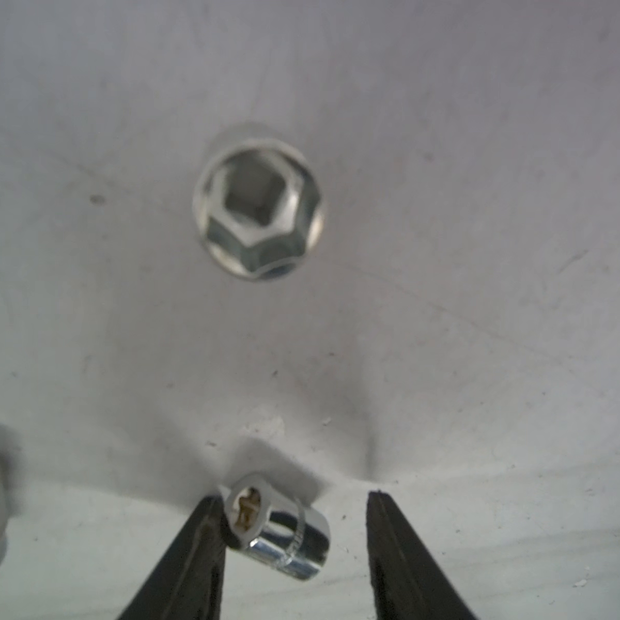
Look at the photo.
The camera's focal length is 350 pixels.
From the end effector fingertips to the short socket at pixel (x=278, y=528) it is 1.0 cm.
